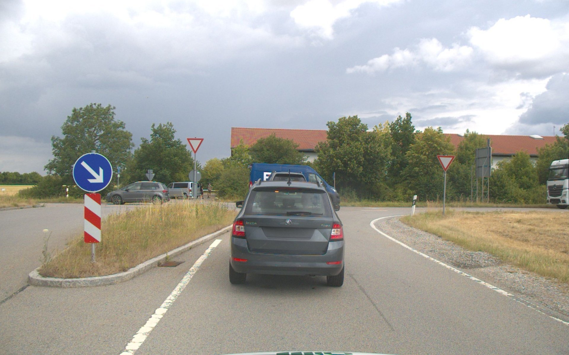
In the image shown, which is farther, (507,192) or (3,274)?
(507,192)

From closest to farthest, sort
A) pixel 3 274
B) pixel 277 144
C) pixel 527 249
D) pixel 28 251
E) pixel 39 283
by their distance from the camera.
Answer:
1. pixel 39 283
2. pixel 3 274
3. pixel 28 251
4. pixel 527 249
5. pixel 277 144

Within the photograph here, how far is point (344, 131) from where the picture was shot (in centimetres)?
4641

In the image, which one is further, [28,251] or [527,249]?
[527,249]

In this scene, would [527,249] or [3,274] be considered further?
[527,249]

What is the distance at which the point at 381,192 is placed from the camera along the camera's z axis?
164 ft

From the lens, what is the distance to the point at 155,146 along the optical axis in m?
58.9

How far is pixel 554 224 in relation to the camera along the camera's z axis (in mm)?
18827

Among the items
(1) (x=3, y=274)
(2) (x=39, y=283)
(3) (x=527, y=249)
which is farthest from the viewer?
(3) (x=527, y=249)

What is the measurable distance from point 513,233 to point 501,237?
3.87 feet

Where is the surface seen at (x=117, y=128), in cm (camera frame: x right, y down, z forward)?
(-1608, -415, 4478)

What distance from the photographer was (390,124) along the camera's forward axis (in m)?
60.5

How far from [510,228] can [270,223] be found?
13142 millimetres

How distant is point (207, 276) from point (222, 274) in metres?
0.24

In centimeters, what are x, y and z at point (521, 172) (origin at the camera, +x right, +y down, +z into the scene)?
(2474, -26, 5106)

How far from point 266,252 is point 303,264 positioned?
481 millimetres

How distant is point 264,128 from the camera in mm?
75310

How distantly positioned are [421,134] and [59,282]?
4592 cm

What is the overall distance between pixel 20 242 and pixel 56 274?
5134 millimetres

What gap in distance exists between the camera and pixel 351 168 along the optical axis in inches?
1778

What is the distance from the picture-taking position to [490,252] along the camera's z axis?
1083cm

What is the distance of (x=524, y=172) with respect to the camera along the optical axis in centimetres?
5056

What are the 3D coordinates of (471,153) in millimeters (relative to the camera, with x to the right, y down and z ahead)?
(20043, -2188, 52524)
